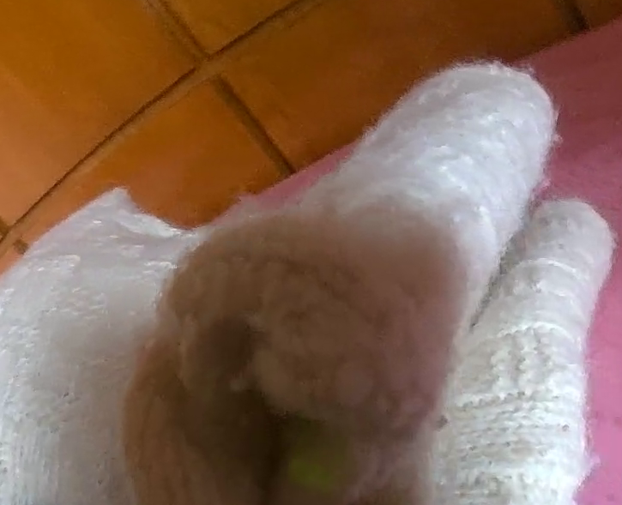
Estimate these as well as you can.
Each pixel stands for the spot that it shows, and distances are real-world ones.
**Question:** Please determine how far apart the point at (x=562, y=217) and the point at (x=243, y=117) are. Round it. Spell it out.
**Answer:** forty-eight centimetres

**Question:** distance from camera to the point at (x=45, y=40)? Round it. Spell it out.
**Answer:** fifty-two centimetres

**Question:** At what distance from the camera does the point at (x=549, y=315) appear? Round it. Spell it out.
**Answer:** twelve centimetres

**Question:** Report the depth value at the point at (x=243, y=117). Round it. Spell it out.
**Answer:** fifty-eight centimetres

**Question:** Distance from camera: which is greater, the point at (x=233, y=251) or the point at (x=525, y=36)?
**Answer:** the point at (x=525, y=36)

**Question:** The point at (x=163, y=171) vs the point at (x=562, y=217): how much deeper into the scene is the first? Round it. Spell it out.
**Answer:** forty-seven centimetres

